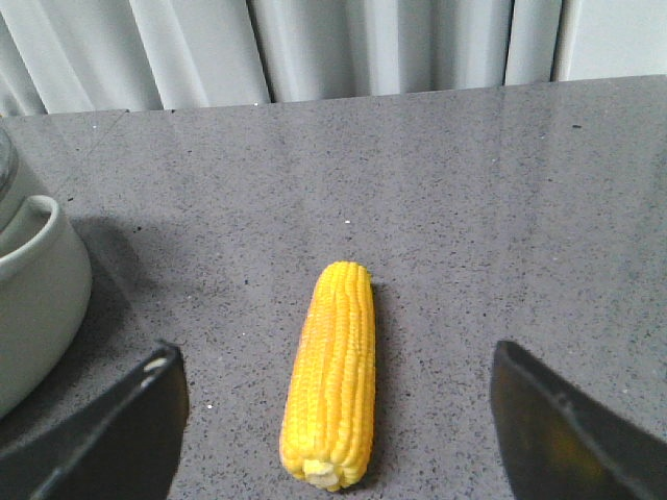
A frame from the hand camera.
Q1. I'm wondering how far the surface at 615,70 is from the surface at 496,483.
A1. I get 52.2cm.

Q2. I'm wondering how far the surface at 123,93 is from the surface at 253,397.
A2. I get 53.3cm.

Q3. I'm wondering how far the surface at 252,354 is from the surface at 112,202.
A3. I get 28.0cm.

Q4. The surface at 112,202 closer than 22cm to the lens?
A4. no

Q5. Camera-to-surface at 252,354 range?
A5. I'd estimate 37.3cm.

